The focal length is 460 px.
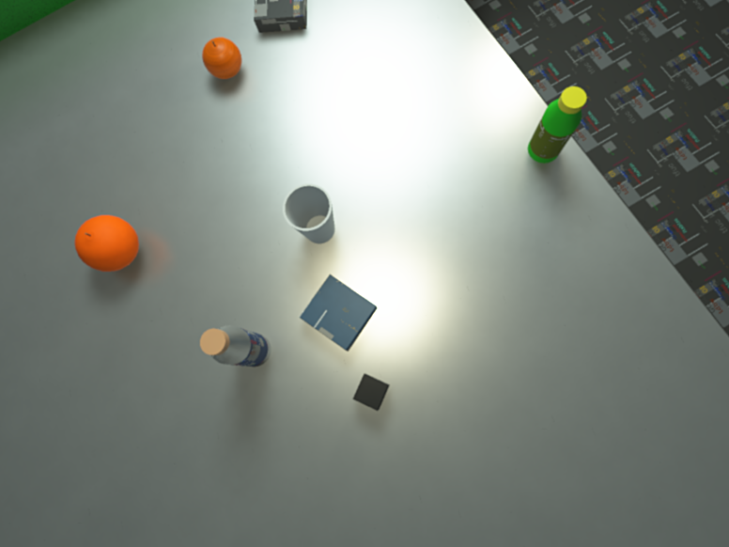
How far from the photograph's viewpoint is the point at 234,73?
767 millimetres

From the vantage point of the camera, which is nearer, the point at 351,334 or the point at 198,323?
the point at 351,334

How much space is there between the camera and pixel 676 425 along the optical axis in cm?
60.6

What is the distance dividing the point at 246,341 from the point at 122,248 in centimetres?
25.7

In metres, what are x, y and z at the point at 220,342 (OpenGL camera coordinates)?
(-0.165, -0.079, -0.531)

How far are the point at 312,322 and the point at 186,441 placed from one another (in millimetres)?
247

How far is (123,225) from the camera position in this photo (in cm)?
68.4

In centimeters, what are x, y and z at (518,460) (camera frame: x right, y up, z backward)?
(20.4, -24.8, -61.4)

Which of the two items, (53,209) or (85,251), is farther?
(53,209)

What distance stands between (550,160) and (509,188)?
7.4 centimetres

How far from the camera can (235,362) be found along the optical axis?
0.57 metres

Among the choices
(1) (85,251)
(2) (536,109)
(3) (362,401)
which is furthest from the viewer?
(2) (536,109)

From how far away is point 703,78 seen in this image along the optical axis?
1466mm

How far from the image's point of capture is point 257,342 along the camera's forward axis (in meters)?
0.62

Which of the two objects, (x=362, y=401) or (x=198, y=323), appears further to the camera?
(x=198, y=323)

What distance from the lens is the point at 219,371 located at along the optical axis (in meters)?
0.68

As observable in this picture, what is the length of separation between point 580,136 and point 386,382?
118.6cm

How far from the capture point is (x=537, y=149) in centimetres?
67.9

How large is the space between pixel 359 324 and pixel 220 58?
0.48 meters

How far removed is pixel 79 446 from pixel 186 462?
164 mm

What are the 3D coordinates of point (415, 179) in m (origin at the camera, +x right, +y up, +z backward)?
(0.079, 0.145, -0.717)

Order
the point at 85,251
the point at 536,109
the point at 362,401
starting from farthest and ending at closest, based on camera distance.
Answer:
the point at 536,109 → the point at 85,251 → the point at 362,401

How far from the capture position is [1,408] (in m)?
0.69
